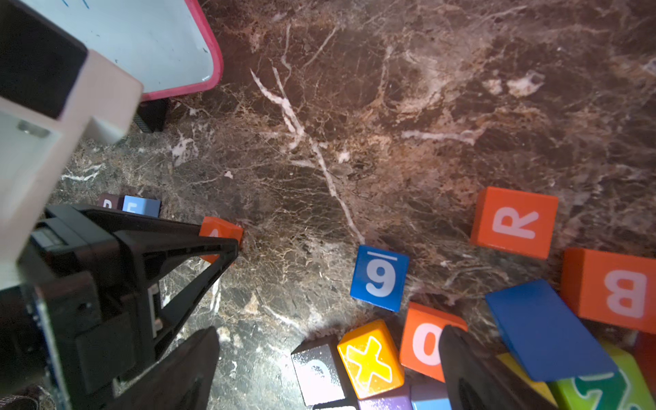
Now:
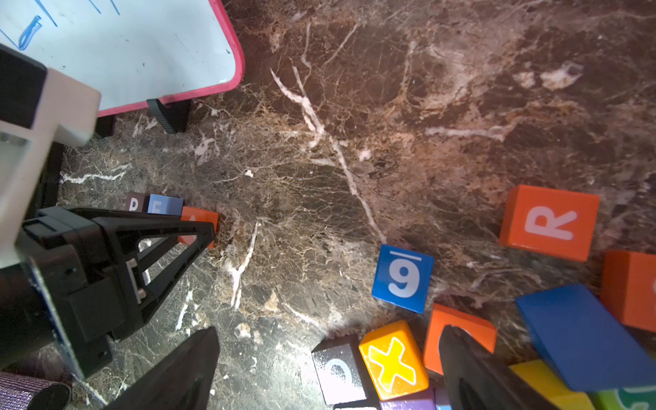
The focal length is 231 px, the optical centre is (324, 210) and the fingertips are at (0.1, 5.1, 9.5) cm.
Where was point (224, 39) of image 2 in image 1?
[201, 38]
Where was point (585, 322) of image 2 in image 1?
[546, 315]
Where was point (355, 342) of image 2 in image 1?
[334, 342]
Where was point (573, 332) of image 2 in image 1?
[535, 325]
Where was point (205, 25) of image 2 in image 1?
[181, 24]
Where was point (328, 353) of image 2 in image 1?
[307, 354]
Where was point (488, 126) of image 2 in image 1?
[460, 130]
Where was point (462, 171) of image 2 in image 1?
[436, 173]
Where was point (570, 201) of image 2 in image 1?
[533, 202]
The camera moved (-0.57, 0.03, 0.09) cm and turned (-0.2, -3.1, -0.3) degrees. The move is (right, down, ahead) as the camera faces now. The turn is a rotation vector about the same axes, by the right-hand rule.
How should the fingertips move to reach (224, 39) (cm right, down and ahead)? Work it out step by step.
In image 1: (201, 38)
Lens distortion: small
Without the rotation = (201, 38) rotated by (0.2, 3.1, 0.3) degrees = (217, 41)
Shift in x = 217 − 224 = -7 px, too small to triangulate
Depth by eye ≈ 16.4 cm
Right of the camera ≈ -7.1 cm
Down from the camera ≈ -11.4 cm
From the fingertips = (right, down, depth) − fingertips = (-7.1, -11.4, 16.4) − (0.1, 5.1, 9.5) = (-7.2, -16.5, 6.9) cm
Between the fingers? no
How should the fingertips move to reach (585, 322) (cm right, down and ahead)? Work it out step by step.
In image 1: (546, 315)
Lens distortion: small
Without the rotation = (546, 315) rotated by (0.2, 3.1, 0.3) degrees = (570, 321)
Shift in x = 570 − 585 = -15 px
Pixels from centre = 570 − 324 = 246 px
Depth = (focal length × move right − pixels from centre × move ahead) ÷ shift = (231 × (-0.57) − 246 × 0.09) ÷ (-15) = (-131.67 − 22.14) ÷ (-15) = -153.81 ÷ (-15) = 10.3 cm
Right of the camera ≈ 11.7 cm
Down from the camera ≈ 4.7 cm
From the fingertips = (right, down, depth) − fingertips = (11.7, 4.7, 10.3) − (0.1, 5.1, 9.5) = (11.6, -0.4, 0.8) cm
Between the fingers? no
